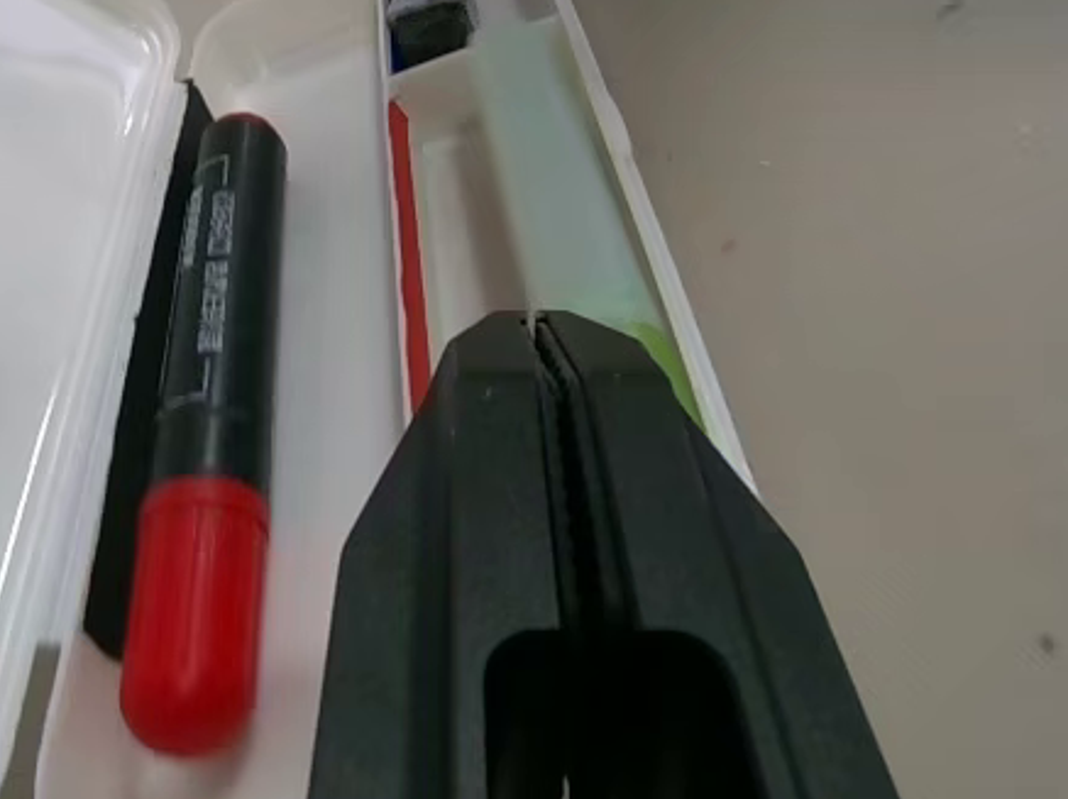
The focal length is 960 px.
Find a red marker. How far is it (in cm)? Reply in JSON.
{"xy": [191, 643], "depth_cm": 12.5}
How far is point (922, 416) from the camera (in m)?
0.125
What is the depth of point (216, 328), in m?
0.159
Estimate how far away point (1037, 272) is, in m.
0.133
